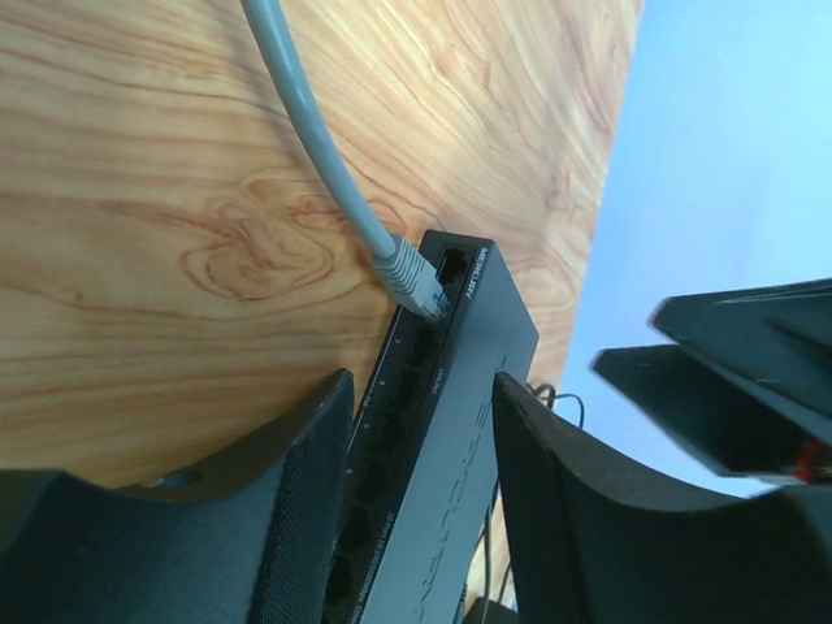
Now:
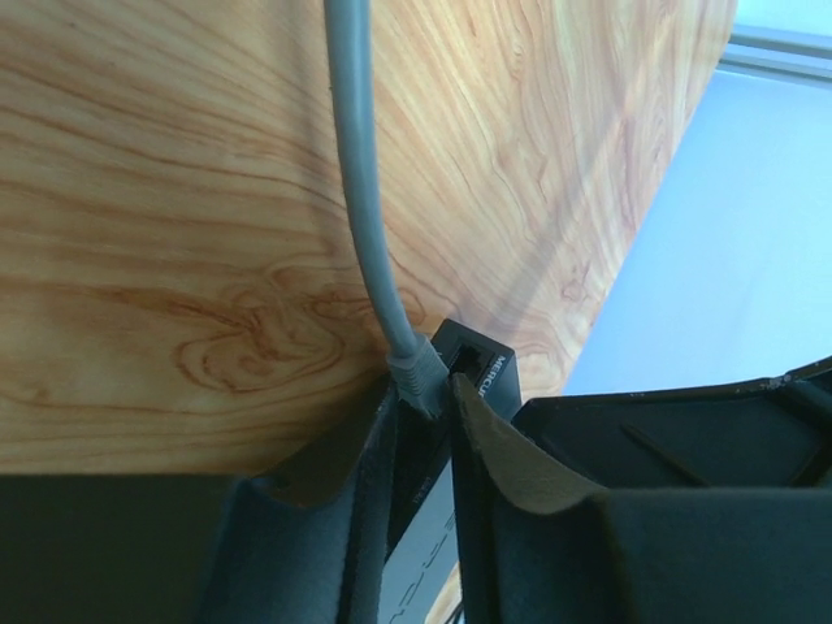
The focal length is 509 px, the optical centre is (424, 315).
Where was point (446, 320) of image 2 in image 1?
[428, 230]
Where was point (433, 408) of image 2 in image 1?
[431, 307]
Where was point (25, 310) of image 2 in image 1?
[47, 221]
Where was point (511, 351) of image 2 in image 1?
[491, 242]
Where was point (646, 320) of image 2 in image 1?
[645, 222]
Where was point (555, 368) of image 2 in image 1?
[563, 284]
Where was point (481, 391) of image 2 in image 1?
[472, 284]
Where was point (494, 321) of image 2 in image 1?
[480, 233]
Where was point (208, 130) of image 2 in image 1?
[155, 55]
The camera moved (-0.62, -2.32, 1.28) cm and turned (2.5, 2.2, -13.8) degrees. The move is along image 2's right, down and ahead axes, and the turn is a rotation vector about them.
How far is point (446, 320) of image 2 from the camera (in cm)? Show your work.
Match in image 1: (428, 230)
Lens distortion: small
With the camera's turn undone = (428, 230) rotated by (-2.5, -2.2, 13.8) degrees = (426, 254)
Disparity in y = 254 − 320 = -66 px
Pixels from centre = 254 − 315 = -61 px
Depth = (focal length × move down − pixels from centre × move ahead) / disparity = (509 × (-2.32) − (-61) × 1.28) / (-66) = (-1180.88 − (-78.08)) / (-66) = -1102.8 / (-66) = 16.7 cm
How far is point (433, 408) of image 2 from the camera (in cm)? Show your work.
Match in image 1: (431, 307)
Lens distortion: small
With the camera's turn undone = (431, 307) rotated by (-2.5, -2.2, 13.8) degrees = (411, 329)
Disparity in y = 329 − 408 = -79 px
Pixels from centre = 329 − 315 = 14 px
Depth = (focal length × move down − pixels from centre × move ahead) / disparity = (509 × (-2.32) − 14 × 1.28) / (-79) = (-1180.88 − 17.92) / (-79) = -1198.8 / (-79) = 15.2 cm
